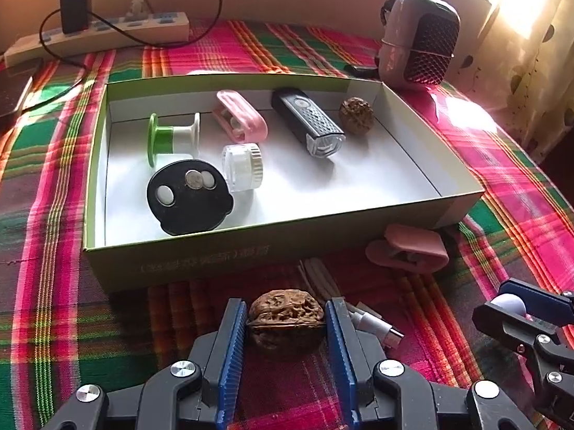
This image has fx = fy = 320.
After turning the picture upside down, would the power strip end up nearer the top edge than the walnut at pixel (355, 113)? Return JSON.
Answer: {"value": "no"}
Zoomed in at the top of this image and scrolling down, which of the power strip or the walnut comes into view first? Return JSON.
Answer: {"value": "the power strip"}
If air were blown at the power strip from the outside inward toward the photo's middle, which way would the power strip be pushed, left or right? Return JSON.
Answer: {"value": "right"}
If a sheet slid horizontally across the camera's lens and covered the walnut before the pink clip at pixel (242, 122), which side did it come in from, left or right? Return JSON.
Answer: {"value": "right"}
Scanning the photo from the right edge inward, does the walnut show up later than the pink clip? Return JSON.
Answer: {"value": "no"}
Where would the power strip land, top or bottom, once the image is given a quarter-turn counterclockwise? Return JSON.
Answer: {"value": "bottom"}
